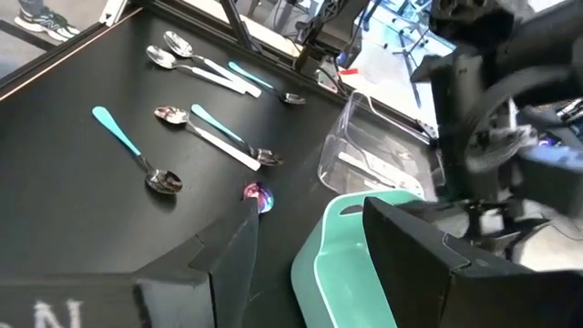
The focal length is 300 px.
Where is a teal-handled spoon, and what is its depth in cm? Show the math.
Position in the image: (264, 155)
Edges: (191, 110), (278, 164)
Span in the image = √((278 − 191)² + (164 − 110)²) = 102 px
True span ≈ 16.3 cm
Depth = focal length × true span / span in the image = 300 × 16.3 / 102 = 47.9 cm
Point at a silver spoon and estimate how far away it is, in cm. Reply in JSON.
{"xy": [162, 180], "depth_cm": 36.3}
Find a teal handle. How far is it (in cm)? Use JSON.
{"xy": [100, 112], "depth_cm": 39.5}
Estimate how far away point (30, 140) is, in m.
0.335
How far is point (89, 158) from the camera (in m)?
0.353
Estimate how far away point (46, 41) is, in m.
1.551
